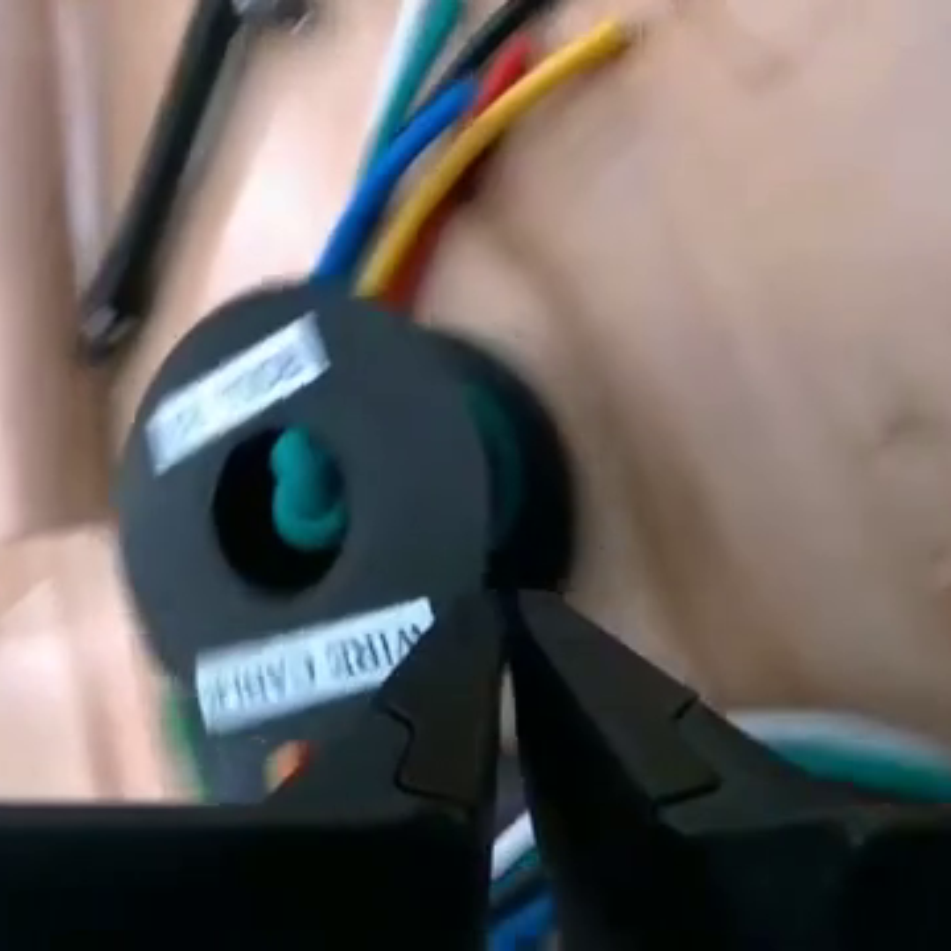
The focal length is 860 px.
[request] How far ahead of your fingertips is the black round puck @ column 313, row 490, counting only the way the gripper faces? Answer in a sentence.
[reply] The axial distance from the jaws to the black round puck @ column 313, row 490 is 1.7 centimetres.
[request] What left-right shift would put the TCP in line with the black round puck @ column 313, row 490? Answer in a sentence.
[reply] The side-to-side move that centers the gripper on the black round puck @ column 313, row 490 is 2.7 centimetres left.
